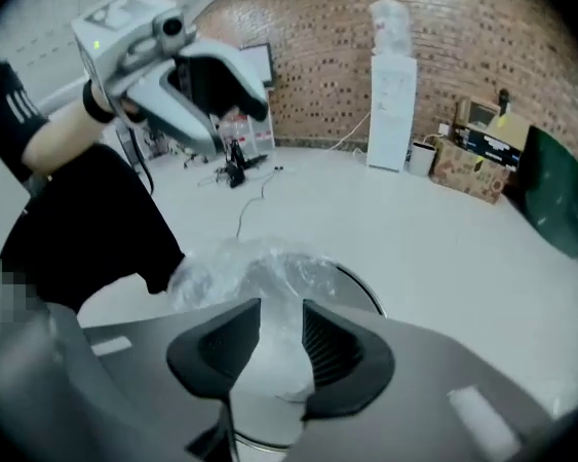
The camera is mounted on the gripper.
the surface at (390,99) z distance from camera: 74.8 cm
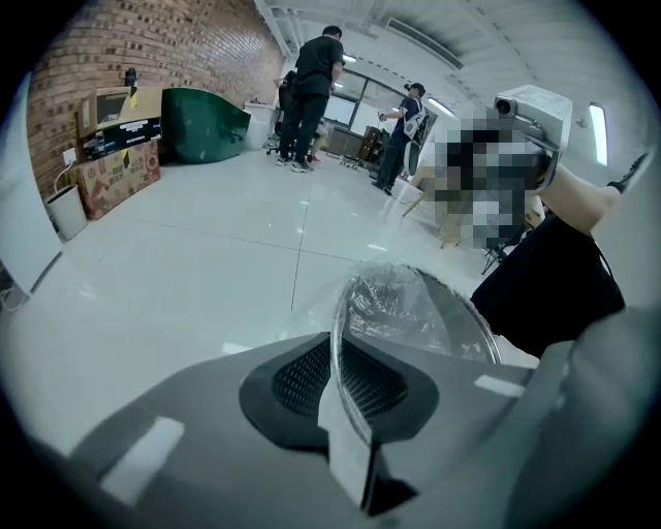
the surface at (280,283) z distance from camera: 48.6 cm
